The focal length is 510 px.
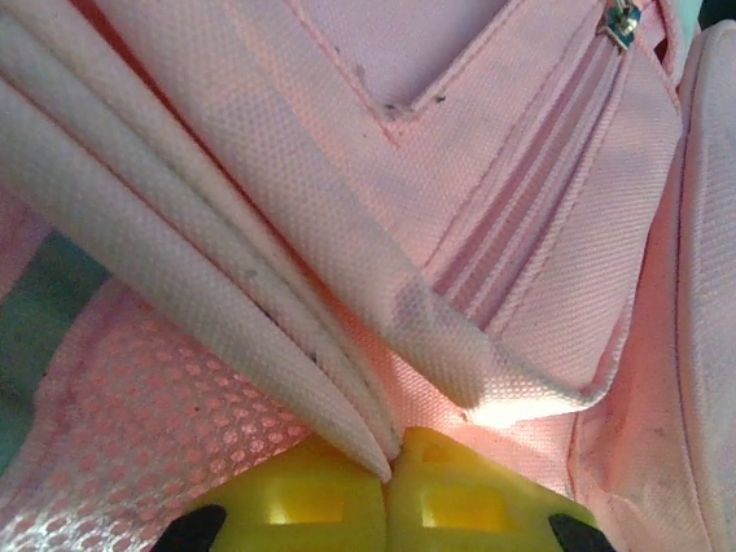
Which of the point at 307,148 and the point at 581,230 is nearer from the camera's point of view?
the point at 307,148

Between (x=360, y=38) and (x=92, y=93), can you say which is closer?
(x=92, y=93)

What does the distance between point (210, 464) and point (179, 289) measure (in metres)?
0.030

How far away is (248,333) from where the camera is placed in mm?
69

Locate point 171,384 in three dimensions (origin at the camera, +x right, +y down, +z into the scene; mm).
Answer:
(-29, 16, 76)

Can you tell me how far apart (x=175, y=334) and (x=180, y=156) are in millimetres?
27

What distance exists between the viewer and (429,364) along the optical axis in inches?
3.19

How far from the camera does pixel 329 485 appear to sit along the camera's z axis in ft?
0.235

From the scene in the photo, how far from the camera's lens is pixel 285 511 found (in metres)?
0.071

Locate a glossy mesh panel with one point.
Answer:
(160,408)

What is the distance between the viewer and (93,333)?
0.244 ft

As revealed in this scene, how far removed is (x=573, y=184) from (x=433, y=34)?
46 millimetres

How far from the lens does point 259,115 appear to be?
7.0 centimetres

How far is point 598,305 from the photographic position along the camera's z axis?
0.366 ft

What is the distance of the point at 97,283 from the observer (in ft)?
0.243

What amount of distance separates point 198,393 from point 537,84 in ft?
0.331

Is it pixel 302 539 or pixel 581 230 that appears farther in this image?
pixel 581 230

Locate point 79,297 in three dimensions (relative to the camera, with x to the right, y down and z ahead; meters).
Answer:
(-0.042, 0.003, 0.073)
